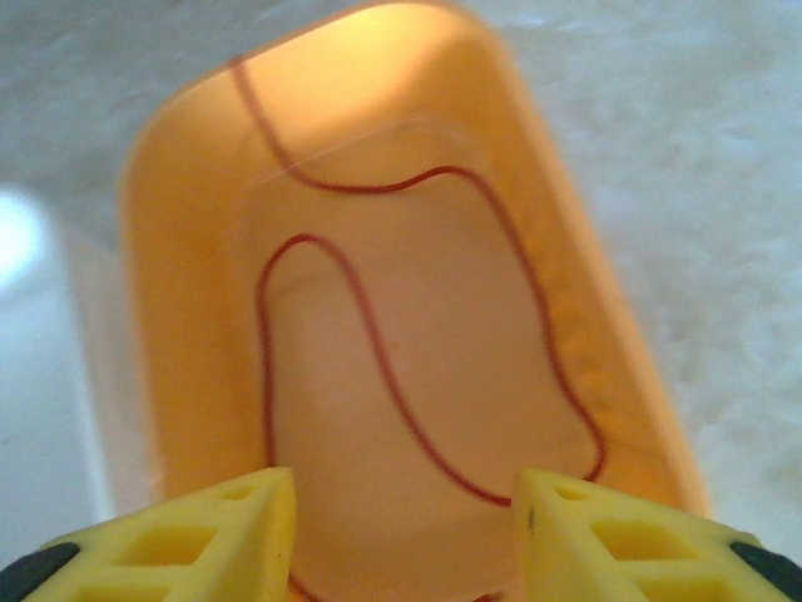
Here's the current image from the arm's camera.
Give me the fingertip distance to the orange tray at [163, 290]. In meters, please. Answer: The gap between the jaw tips and the orange tray at [163, 290] is about 0.15 m.
